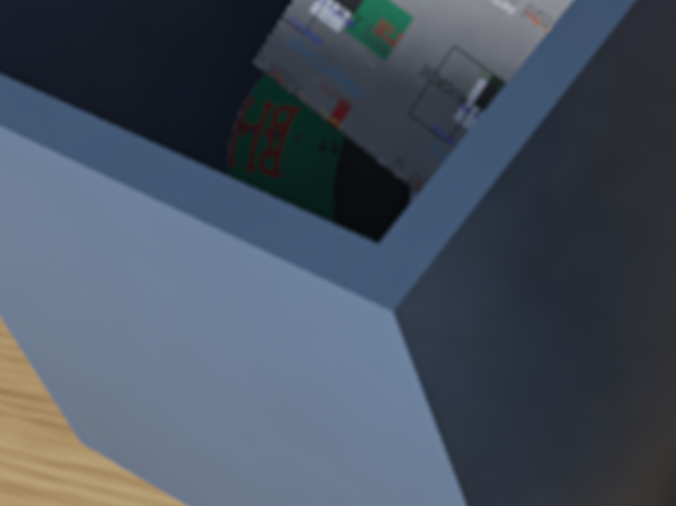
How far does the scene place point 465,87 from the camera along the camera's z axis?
0.554 m

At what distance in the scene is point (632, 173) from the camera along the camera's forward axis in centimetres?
52.3

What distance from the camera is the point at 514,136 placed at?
47.1 cm

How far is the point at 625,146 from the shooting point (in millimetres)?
513
